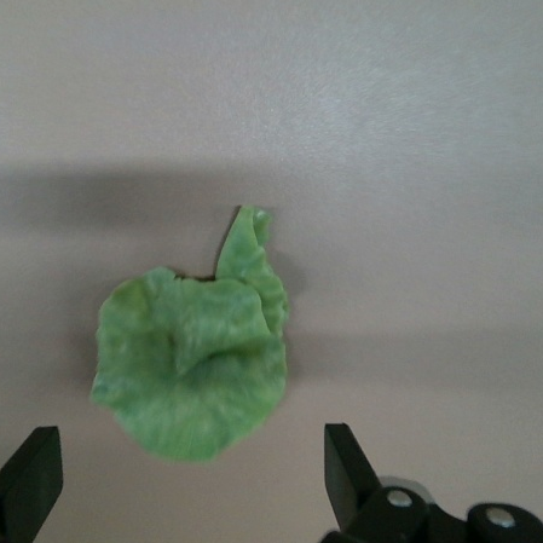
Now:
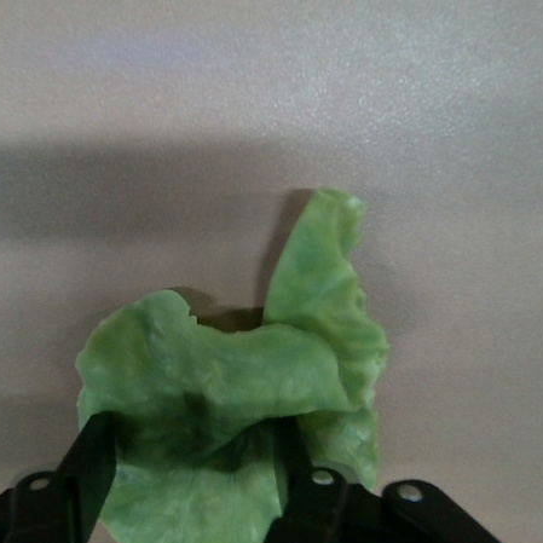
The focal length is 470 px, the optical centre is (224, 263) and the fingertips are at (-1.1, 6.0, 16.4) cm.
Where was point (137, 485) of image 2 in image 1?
[133, 390]
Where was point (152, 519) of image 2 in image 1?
[140, 408]
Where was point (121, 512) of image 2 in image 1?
[122, 406]
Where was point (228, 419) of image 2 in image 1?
[195, 347]
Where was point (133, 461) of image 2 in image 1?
[132, 374]
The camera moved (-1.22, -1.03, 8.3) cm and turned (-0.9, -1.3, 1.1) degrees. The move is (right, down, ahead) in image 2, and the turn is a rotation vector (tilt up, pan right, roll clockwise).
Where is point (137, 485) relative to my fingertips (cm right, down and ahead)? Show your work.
Match in image 1: (133, 390)
Lens distortion: small
Corrected for the turn = (133, 390) rotated by (0.9, 1.3, -1.1) degrees = (147, 383)
Parallax in y = 383 - 485 = -102 px
Pixels from centre = 383 - 263 = 120 px
Depth = (focal length · move down - pixels from centre · move ahead) / parallax = (470 · (-1.03) - 120 · 8.3) / (-102) = (-484.1 - 996) / (-102) = -1480.1 / (-102) = 14.5 cm
Right of the camera = (x - centre x) · depth / focal length = (137 - 224) · 14.5 / 470 = -2.7 cm
Down from the camera = (y - centre y) · depth / focal length = (485 - 263) · 14.5 / 470 = 6.8 cm
Offset = (right, down, depth) - fingertips = (-2.7, 6.8, 14.5) - (-1.1, 6.0, 16.4) = (-1.6, 0.8, -1.9) cm
Between the fingers? yes
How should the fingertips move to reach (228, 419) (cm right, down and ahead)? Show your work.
Match in image 1: (195, 347)
Lens distortion: small
Corrected for the turn = (195, 347) rotated by (0.9, 1.3, -1.1) degrees = (207, 340)
Parallax in y = 340 - 419 = -79 px
Pixels from centre = 340 - 263 = 77 px
Depth = (focal length · move down - pixels from centre · move ahead) / parallax = (470 · (-1.03) - 77 · 8.3) / (-79) = (-484.1 - 639.1) / (-79) = -1123.2 / (-79) = 14.2 cm
Right of the camera = (x - centre x) · depth / focal length = (228 - 224) · 14.2 / 470 = 0.1 cm
Down from the camera = (y - centre y) · depth / focal length = (419 - 263) · 14.2 / 470 = 4.7 cm
Offset = (right, down, depth) - fingertips = (0.1, 4.7, 14.2) - (-1.1, 6.0, 16.4) = (1.2, -1.3, -2.2) cm
Between the fingers? maybe
